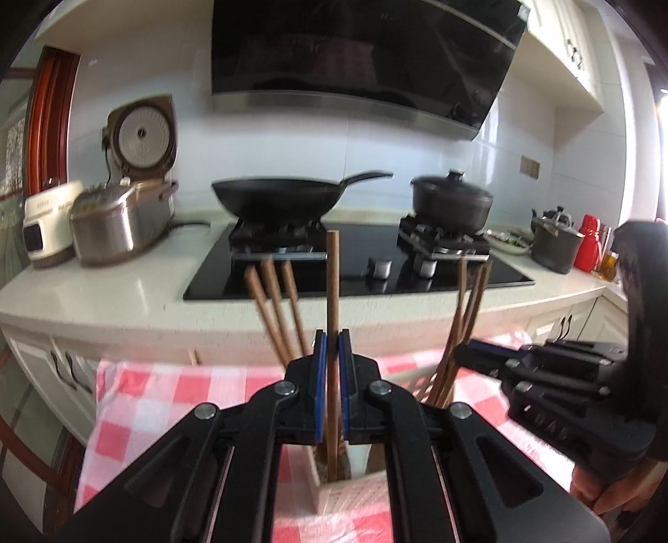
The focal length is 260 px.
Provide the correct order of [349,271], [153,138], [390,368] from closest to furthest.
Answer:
1. [390,368]
2. [349,271]
3. [153,138]

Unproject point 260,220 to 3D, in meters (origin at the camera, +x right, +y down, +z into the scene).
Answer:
(-0.151, -0.114, 0.516)

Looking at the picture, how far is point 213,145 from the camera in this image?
0.713m

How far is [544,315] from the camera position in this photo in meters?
0.533

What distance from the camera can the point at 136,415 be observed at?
24.9 cm

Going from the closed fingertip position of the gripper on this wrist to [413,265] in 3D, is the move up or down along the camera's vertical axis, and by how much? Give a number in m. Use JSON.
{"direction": "up", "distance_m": 0.055}

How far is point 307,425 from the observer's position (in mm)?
65

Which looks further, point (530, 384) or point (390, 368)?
point (390, 368)

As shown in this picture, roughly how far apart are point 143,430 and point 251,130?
842mm

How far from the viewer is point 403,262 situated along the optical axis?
571mm

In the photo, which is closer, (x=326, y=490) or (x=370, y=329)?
(x=326, y=490)

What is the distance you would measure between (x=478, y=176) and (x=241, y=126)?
972mm

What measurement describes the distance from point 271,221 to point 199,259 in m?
0.185

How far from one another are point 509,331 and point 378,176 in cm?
54.2

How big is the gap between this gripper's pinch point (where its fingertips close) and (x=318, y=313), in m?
0.252

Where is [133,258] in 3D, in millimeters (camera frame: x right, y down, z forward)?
(-493, -40, 496)

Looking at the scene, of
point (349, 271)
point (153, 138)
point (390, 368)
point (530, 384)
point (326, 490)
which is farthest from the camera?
point (153, 138)

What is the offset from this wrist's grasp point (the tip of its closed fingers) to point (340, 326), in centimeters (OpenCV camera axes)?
(1.1, 3.7, 22.4)

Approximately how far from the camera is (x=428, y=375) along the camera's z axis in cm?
21.8

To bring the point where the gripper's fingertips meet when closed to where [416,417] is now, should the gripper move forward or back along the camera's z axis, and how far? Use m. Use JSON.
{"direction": "back", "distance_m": 0.067}

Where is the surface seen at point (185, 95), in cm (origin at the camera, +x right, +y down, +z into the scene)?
(-49.4, -60.3, 60.4)

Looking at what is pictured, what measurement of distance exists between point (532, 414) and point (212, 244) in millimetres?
674

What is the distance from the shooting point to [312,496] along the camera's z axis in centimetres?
20.7

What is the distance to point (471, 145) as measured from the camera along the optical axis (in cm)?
87.7

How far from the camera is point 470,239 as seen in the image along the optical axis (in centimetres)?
63.5

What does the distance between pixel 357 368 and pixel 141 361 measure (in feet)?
1.428

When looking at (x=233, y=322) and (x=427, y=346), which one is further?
(x=427, y=346)
